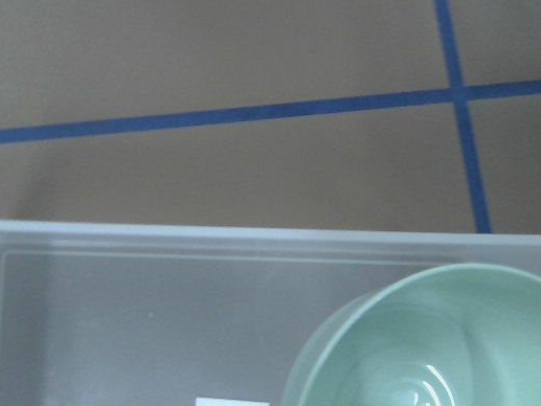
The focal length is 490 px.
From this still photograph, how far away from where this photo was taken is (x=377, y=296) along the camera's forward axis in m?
0.18

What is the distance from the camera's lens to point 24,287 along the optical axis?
293mm

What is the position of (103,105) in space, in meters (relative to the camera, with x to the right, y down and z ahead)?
(-0.107, -0.063, 0.306)

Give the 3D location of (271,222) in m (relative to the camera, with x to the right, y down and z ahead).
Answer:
(0.001, 0.012, 0.305)

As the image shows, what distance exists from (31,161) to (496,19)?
31.5 centimetres

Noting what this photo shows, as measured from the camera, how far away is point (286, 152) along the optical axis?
310 mm

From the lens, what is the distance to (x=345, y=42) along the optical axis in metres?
0.32

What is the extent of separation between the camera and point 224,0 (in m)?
0.32

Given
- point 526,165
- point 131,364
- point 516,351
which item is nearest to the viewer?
point 516,351

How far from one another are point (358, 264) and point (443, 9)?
0.18m

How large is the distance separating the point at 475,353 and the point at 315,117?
6.45 inches

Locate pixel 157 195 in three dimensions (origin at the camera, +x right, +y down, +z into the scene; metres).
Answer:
(-0.071, -0.005, 0.303)

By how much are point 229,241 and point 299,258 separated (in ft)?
0.15

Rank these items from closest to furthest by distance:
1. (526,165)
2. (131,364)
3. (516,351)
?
1. (516,351)
2. (131,364)
3. (526,165)

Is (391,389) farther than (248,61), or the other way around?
(248,61)

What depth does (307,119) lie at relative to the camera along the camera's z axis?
1.025 feet

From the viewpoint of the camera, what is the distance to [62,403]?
0.945 feet

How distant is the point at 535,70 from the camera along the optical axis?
0.32 metres

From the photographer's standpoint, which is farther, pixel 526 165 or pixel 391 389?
pixel 526 165

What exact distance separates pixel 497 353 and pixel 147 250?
0.20 meters

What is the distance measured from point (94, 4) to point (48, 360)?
226 millimetres

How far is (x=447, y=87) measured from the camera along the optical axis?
1.046 ft

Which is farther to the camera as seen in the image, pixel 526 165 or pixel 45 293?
pixel 526 165
